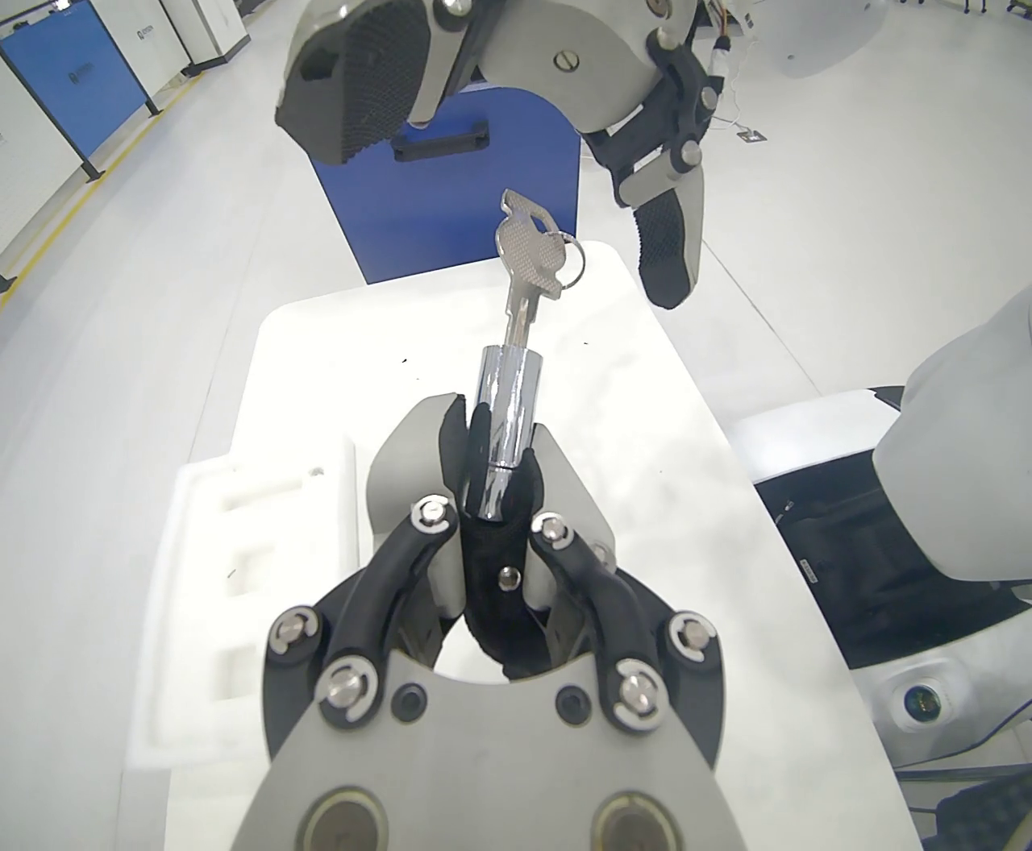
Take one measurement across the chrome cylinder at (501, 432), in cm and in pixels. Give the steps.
Physical size ~ 5.2 cm
Edges: (489, 519), (514, 346)
Size in the image = sqrt((514 - 489)**2 + (519 - 346)**2) = 175 px
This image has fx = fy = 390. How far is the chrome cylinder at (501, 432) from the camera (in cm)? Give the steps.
Depth = focal length * physical size / size in the image = 390 * 5.2 / 175 = 11.6 cm
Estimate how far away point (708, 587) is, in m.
0.342
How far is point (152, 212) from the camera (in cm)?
233.8
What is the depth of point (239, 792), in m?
0.297
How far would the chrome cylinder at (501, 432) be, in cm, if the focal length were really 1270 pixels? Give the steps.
Depth = focal length * physical size / size in the image = 1270 * 5.2 / 175 = 37.7 cm
